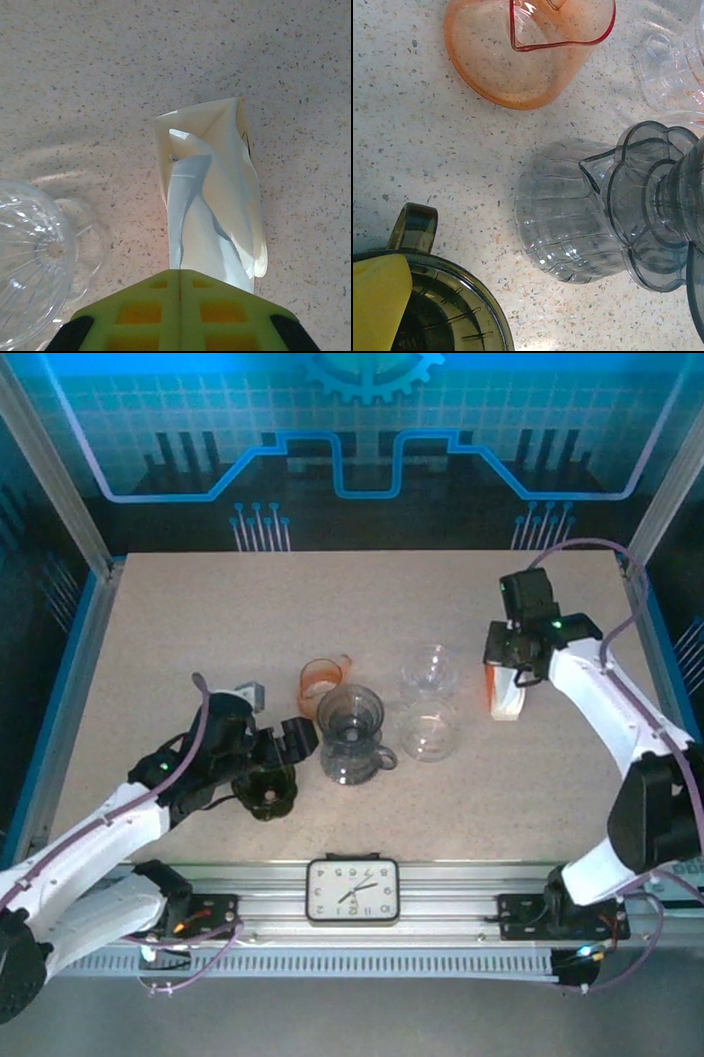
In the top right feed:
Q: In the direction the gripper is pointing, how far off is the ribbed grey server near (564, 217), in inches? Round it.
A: 3
